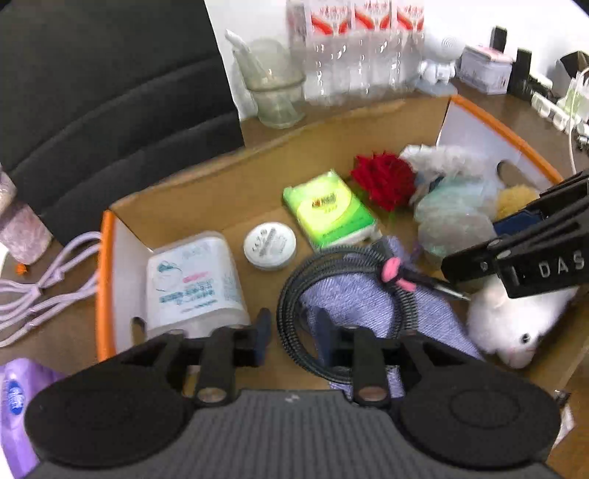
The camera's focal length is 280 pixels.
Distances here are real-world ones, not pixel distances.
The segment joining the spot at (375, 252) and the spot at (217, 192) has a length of 12.4 cm.
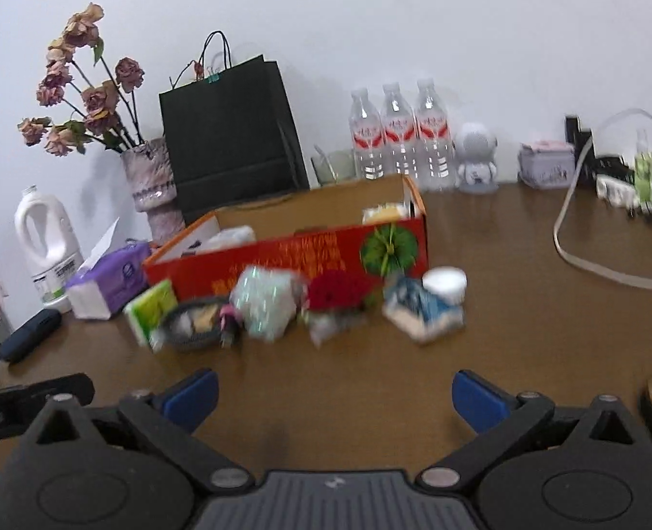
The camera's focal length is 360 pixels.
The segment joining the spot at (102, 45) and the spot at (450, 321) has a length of 69.5 cm.
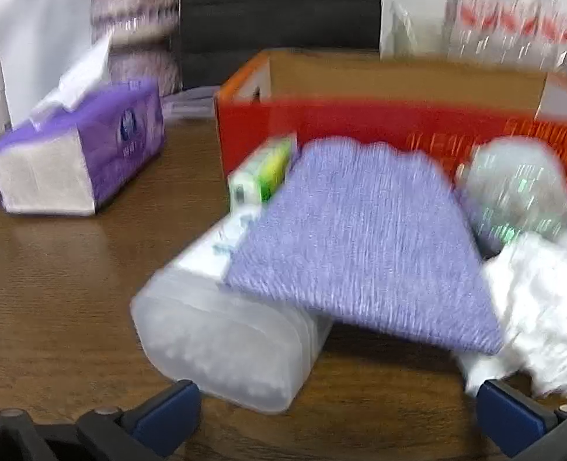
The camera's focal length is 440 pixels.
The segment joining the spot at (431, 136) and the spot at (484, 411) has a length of 17.6 cm.
